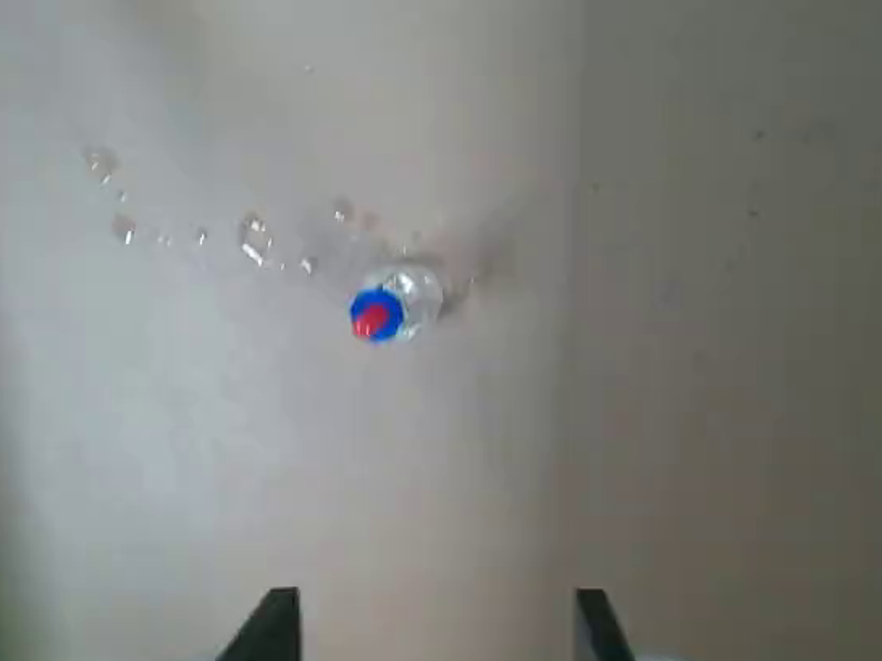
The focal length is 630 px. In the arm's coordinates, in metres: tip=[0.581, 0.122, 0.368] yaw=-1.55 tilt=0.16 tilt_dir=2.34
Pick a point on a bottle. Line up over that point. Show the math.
Bottle: at (399, 301)
Going straight down, the gripper lands at: (520, 353)
Error right in the image ≈ -0.074 m
Error up in the image ≈ 0.052 m
Image right, in the arm's axes = (cos(yaw), sin(yaw)) = (cos(-1.55), sin(-1.55)) = (0.021, -1.000)
Image up, in the arm's axes = (-sin(yaw), cos(yaw)) = (1.000, 0.021)
Move = error right · image right + error up · image up = -0.074 · (0.021, -1.000) + 0.052 · (1.000, 0.021) = (0.050, 0.075) m
New position = tip + move = (0.581, 0.122) + (0.050, 0.075) = (0.631, 0.197) m
Length of the move = √(0.050² + 0.075²) = 0.090 m
Already lined up (within 0.02 m)? 0.090 ≥ 0.02, so no
